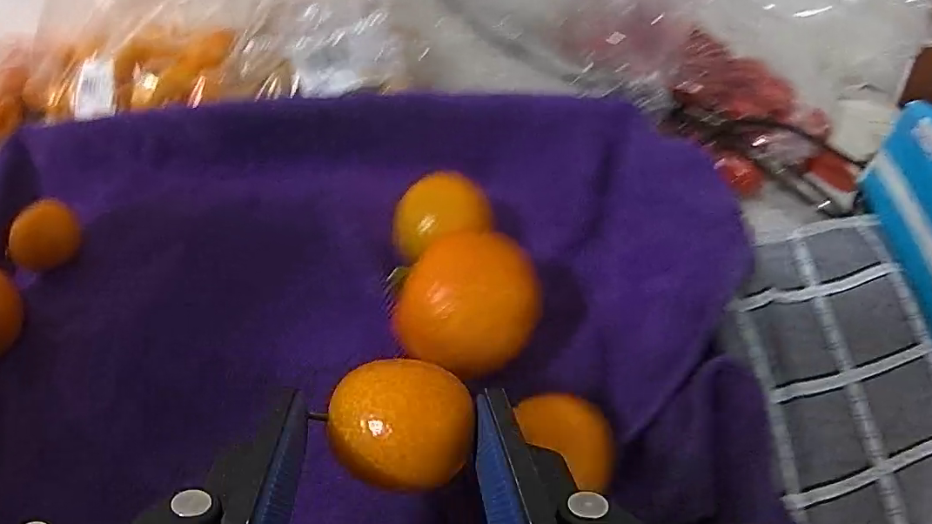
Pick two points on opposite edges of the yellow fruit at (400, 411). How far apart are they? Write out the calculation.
True size ≈ 2.8 cm
Edge pixels: (400, 359), (400, 490)
Apparent size = 490 - 359 = 131 px
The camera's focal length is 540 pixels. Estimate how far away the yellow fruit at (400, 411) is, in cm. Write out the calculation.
Depth = focal length × true size / apparent size = 540 × 2.8 / 131 = 11.5 cm
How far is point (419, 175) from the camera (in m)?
0.217
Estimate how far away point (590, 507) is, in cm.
7.4
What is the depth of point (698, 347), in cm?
13.1
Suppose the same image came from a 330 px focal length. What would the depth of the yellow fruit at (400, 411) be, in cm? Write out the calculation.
Depth = focal length × true size / apparent size = 330 × 2.8 / 131 = 7.1 cm
